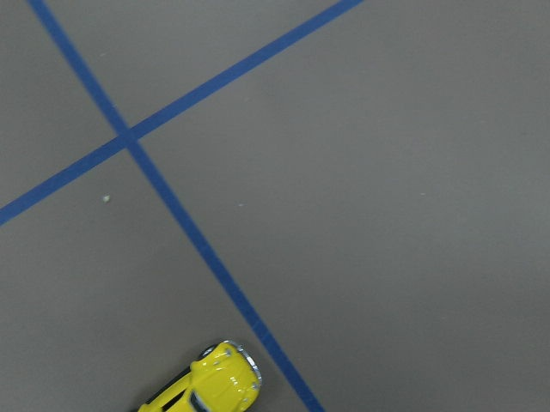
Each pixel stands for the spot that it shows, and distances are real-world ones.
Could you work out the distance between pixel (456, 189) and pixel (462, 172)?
About 1.6cm
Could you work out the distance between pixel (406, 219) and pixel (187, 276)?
About 18.2cm
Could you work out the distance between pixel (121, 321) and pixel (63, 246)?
About 6.8cm
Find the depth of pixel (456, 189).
About 34.0cm
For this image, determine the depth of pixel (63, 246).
About 28.3cm
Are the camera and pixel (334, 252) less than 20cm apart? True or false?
False
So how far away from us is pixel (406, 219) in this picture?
About 33.1cm
